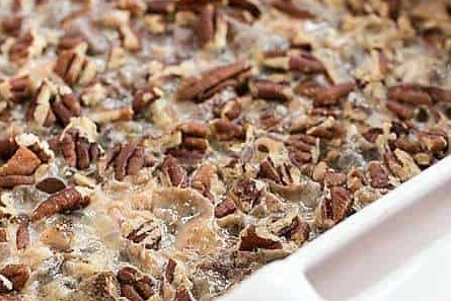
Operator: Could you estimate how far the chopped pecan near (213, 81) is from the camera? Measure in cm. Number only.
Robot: 58.3
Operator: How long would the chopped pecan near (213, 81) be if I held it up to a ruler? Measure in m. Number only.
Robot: 0.021
